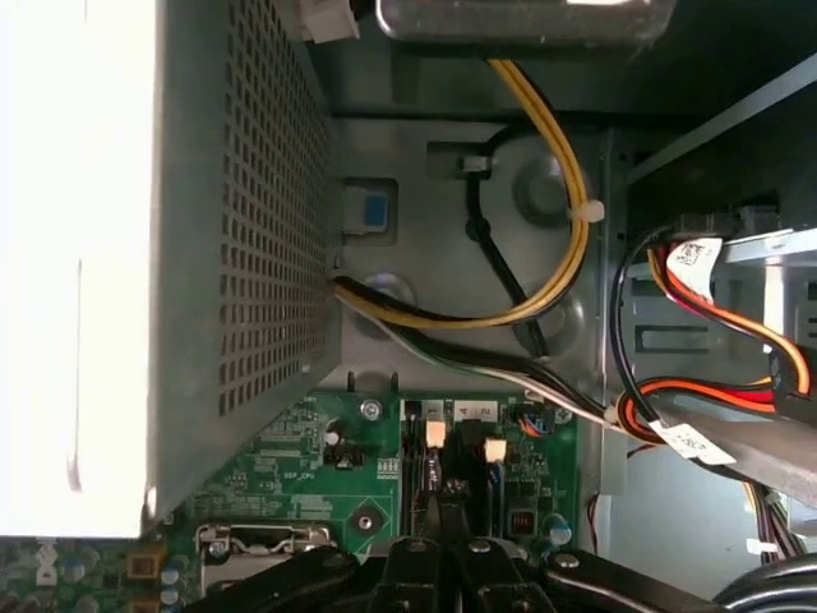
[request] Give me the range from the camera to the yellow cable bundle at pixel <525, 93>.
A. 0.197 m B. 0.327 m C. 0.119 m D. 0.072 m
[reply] C
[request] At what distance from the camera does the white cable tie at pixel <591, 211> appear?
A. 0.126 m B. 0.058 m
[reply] A
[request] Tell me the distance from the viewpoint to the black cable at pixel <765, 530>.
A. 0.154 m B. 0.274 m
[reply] A
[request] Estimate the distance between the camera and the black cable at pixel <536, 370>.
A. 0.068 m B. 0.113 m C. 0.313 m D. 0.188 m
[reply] D
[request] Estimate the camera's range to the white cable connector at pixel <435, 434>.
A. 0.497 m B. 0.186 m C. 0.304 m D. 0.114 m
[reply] B
